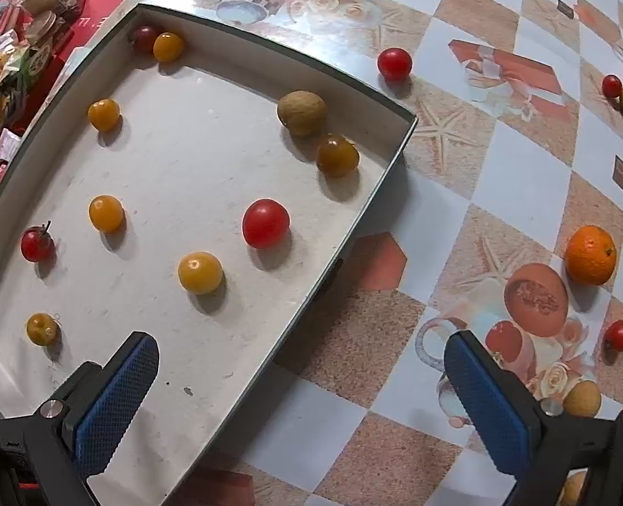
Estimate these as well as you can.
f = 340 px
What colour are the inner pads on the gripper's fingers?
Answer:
Blue
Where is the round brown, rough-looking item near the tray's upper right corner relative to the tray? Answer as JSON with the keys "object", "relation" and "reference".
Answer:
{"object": "round brown item", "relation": "in", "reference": "tray"}
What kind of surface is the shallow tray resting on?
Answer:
It is resting on a surface with a checkered pattern decorated with printed starfish, cups and flowers.
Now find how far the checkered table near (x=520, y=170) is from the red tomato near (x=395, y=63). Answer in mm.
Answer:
100 millimetres
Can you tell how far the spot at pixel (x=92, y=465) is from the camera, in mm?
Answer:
61 millimetres
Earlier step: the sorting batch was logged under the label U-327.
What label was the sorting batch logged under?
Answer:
U-327
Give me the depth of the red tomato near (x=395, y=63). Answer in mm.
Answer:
174 millimetres
